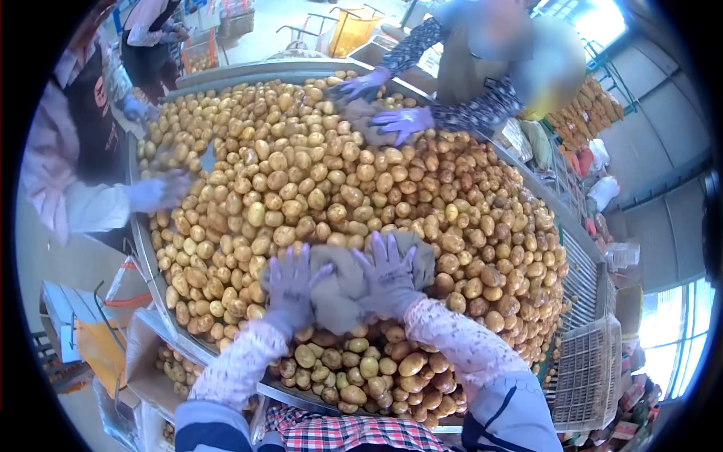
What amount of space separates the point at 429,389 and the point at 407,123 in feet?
2.148

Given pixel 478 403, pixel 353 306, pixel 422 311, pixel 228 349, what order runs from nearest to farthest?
pixel 478 403 < pixel 228 349 < pixel 422 311 < pixel 353 306

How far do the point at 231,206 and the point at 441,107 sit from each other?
22.53 inches

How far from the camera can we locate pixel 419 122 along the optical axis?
562 millimetres

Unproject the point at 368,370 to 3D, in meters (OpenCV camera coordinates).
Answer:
(-0.001, 0.281, 0.404)

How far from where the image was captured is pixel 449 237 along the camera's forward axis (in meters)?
0.471

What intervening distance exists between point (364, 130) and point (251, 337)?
539mm

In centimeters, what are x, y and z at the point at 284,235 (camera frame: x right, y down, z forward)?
(-17.5, 1.2, 45.7)

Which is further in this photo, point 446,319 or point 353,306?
point 353,306

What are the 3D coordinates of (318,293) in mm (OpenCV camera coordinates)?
(-88, 110, 391)

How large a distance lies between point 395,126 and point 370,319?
0.468 meters

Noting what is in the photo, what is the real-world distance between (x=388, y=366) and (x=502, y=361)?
24.1 centimetres

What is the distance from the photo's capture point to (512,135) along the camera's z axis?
1.418 m

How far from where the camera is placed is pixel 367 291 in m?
0.426

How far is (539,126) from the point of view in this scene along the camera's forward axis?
1.918m

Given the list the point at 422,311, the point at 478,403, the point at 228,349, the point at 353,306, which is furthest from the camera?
the point at 353,306

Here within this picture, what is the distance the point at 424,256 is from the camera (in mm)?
454

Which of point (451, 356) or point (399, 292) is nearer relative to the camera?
point (451, 356)

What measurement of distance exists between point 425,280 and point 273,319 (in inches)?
11.71

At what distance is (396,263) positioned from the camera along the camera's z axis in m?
0.442

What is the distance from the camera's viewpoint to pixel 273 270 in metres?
0.405

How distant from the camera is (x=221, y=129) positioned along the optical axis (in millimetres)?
501

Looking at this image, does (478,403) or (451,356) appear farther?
(451,356)
